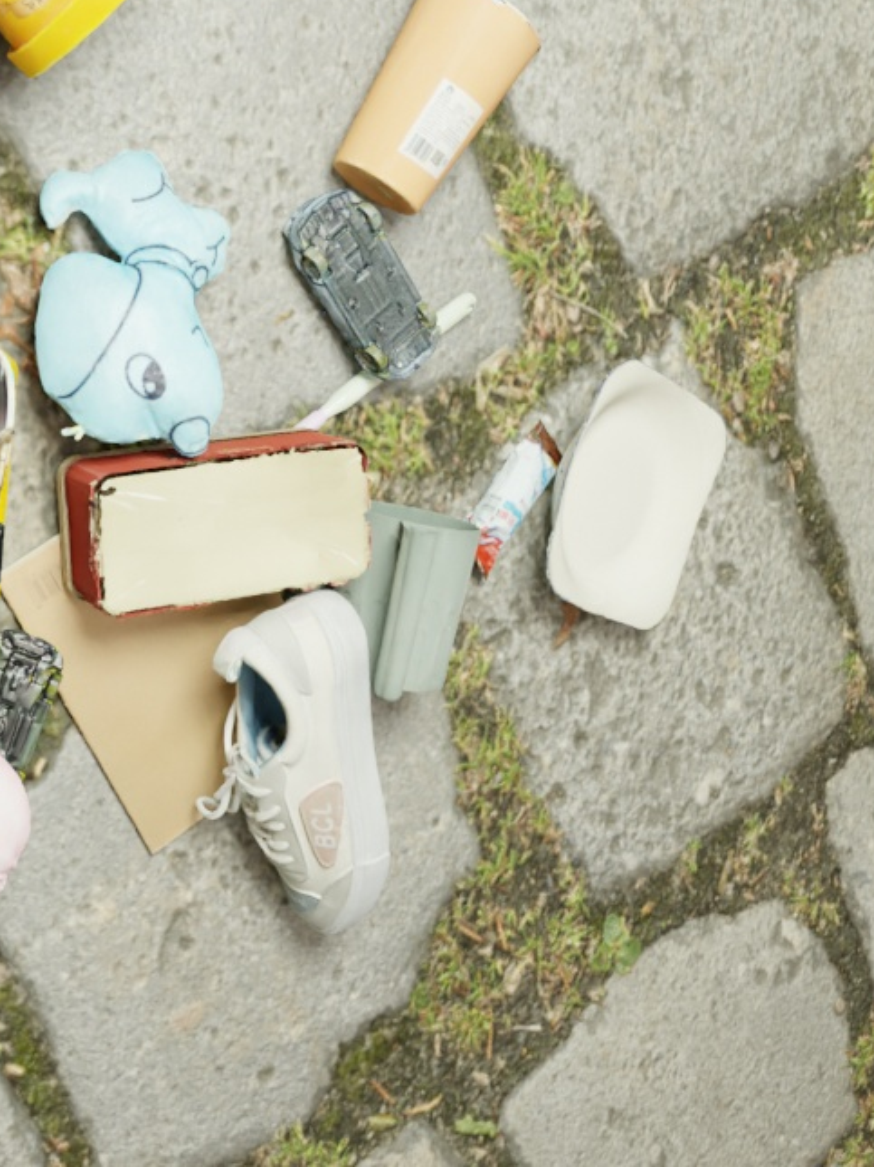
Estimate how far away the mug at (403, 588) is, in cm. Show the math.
Endpoints: (428, 510), (380, 698)
Physical size ~ 11.7 cm
Apparent size = sqrt((428 - 380)**2 + (698 - 510)**2) = 194 px
Focal length ~ 1660 px
Distance from the camera = focal length * physical size / apparent size = 1660 * 11.7 / 194 = 100.1 cm
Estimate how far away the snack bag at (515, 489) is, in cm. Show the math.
Endpoints: (556, 440), (475, 563)
Physical size ~ 9.6 cm
Apparent size = sqrt((556 - 475)**2 + (563 - 440)**2) = 147 px
Distance from the camera = focal length * physical size / apparent size = 1660 * 9.6 / 147 = 108.4 cm
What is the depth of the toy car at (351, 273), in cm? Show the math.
Endpoints: (315, 198), (407, 377)
Physical size ~ 11.9 cm
Apparent size = sqrt((407 - 315)**2 + (377 - 198)**2) = 201 px
Distance from the camera = focal length * physical size / apparent size = 1660 * 11.9 / 201 = 98.3 cm
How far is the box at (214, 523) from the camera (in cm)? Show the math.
Endpoints: (59, 537), (370, 502)
Physical size ~ 17.5 cm
Apparent size = sqrt((370 - 59)**2 + (537 - 502)**2) = 313 px
Distance from the camera = focal length * physical size / apparent size = 1660 * 17.5 / 313 = 92.8 cm
